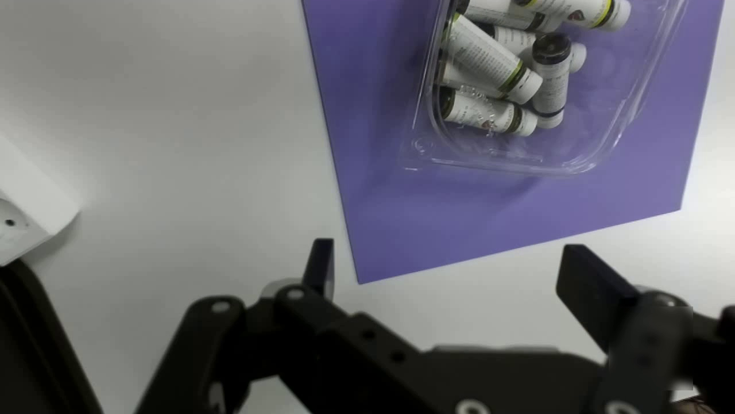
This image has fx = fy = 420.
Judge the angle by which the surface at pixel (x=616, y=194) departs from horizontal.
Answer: 0°
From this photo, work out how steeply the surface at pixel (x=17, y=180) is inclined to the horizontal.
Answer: 76°
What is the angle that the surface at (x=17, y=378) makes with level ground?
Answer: 19°
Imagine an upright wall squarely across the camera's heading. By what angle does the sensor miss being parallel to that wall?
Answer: 63°
